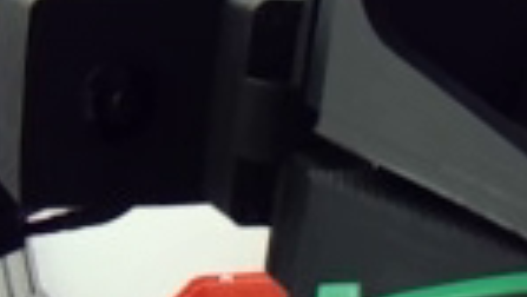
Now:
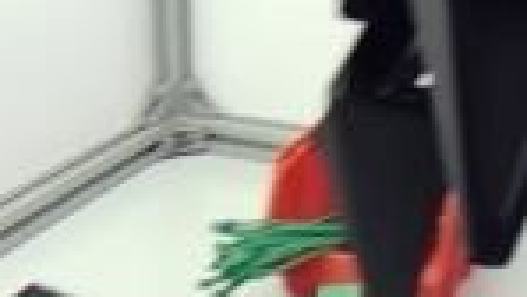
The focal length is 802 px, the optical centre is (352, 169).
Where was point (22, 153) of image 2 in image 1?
out of view
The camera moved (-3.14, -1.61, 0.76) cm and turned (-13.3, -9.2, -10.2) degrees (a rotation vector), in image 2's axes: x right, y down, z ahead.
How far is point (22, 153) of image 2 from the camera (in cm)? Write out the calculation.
In image 1: out of view, so can't triangulate
Depth ≈ 77.9 cm
